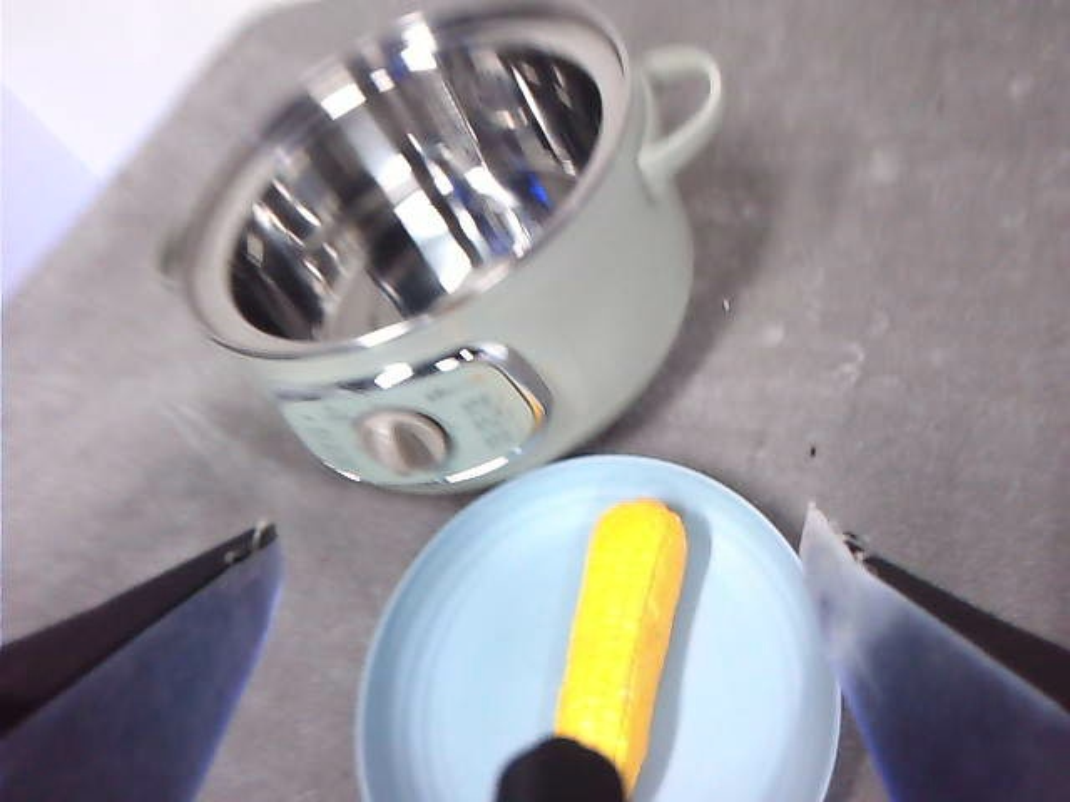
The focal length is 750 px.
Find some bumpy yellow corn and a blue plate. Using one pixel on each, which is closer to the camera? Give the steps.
Bumpy yellow corn: pixel (637, 552), depth: about 30.8 cm
Blue plate: pixel (465, 659), depth: about 34.3 cm
Comparison: 30.8 < 34.3
Closer: bumpy yellow corn
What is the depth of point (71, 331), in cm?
66.1
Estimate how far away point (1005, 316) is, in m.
0.350
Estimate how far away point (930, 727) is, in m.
0.094
